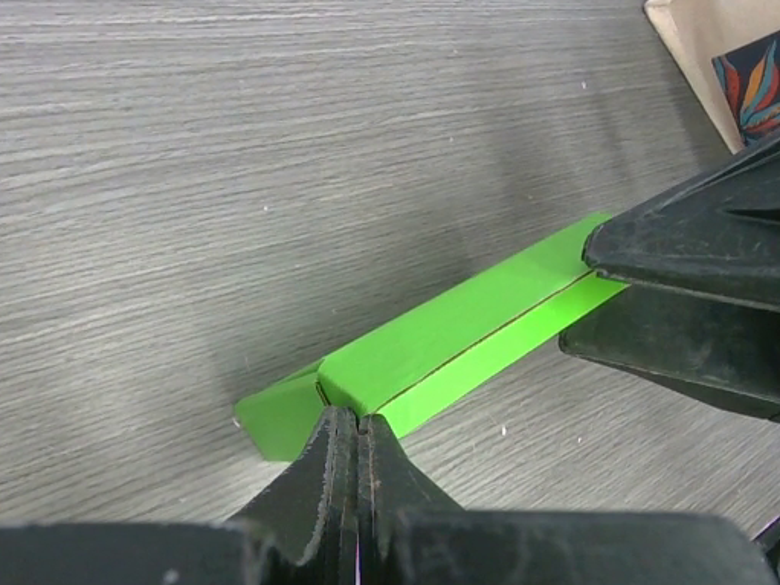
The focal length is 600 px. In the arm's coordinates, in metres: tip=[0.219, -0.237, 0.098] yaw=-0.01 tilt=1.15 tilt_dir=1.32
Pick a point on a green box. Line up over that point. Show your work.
Green box: at (406, 370)
Going straight down, the gripper lands at: (271, 442)
Error right in the picture ≈ 0.011 m
Error up in the picture ≈ 0.014 m
Picture right, in the arm's axes = (cos(yaw), sin(yaw)) = (cos(-0.01), sin(-0.01)) = (1.000, -0.010)
Picture up, in the arm's axes = (-sin(yaw), cos(yaw)) = (0.010, 1.000)
Move = error right · picture right + error up · picture up = 0.011 · (1.000, -0.010) + 0.014 · (0.010, 1.000) = (0.011, 0.014) m
Target = tip + move = (0.219, -0.237) + (0.011, 0.014) = (0.230, -0.223) m
Length of the move = √(0.011² + 0.014²) = 0.018 m
Already lined up (within 0.02 m)? 0.018 < 0.02, so yes
